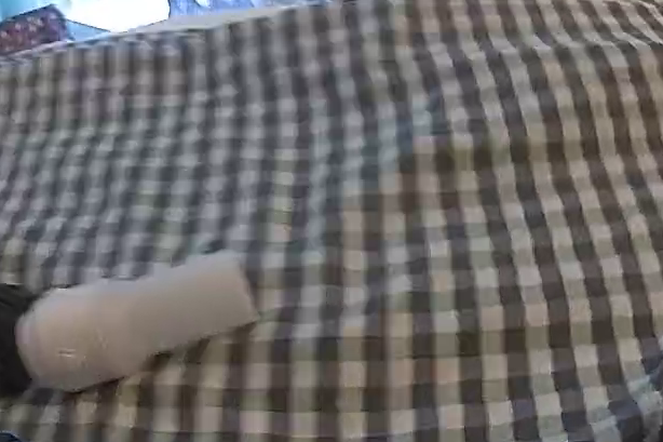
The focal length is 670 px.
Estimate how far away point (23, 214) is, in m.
0.371
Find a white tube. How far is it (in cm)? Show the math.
Pixel: (96, 333)
Edge pixels: (123, 281), (146, 361)
Apparent span = √((146 − 123)² + (361 − 281)²) = 83 px
True span ≈ 3.4 cm
Distance = focal length × true span / apparent span = 670 × 3.4 / 83 = 27.4 cm
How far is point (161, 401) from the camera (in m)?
0.267
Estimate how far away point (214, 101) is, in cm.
39.9
